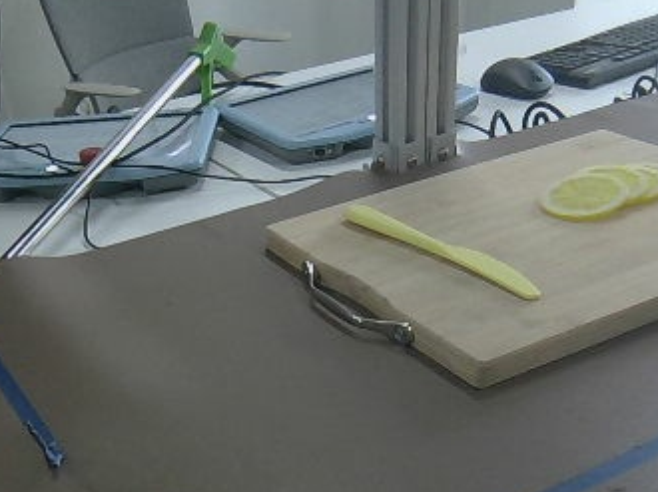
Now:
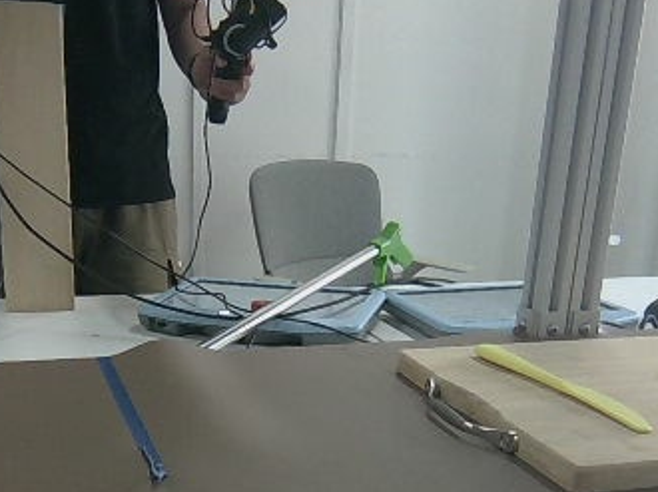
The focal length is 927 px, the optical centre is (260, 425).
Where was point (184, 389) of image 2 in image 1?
[47, 321]
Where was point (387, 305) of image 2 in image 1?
[222, 122]
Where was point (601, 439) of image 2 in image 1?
[493, 317]
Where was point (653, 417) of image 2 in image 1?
[536, 275]
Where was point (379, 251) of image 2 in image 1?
[202, 60]
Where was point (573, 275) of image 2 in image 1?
[425, 94]
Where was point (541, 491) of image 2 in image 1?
[445, 389]
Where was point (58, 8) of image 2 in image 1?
out of view
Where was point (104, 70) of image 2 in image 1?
out of view
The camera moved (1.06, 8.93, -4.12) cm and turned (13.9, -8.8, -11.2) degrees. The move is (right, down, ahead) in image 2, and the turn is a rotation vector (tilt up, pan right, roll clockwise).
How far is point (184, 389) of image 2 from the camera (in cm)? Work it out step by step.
Same point in image 1: (47, 321)
Lens distortion: small
Corrected for the turn = (47, 321) rotated by (-13.9, 8.8, 11.2) degrees = (195, 521)
Disparity in y = 521 - 389 = 132 px
Pixels from centre = 521 - 425 = 96 px
Depth = (focal length * move down - pixels from centre * move ahead) / disparity = (927 * 8.93 - 96 * (-4.12)) / 132 = (8278.11 - (-395.52)) / 132 = 8673.63 / 132 = 65.7 cm
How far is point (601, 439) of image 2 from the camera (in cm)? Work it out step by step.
Same point in image 1: (493, 317)
Lens distortion: small
Corrected for the turn = (493, 317) rotated by (-13.9, 8.8, 11.2) degrees = (649, 607)
Disparity in y = 607 - 439 = 168 px
Pixels from centre = 607 - 425 = 182 px
Depth = (focal length * move down - pixels from centre * move ahead) / disparity = (927 * 8.93 - 182 * (-4.12)) / 168 = (8278.11 - (-749.84)) / 168 = 9027.95 / 168 = 53.7 cm
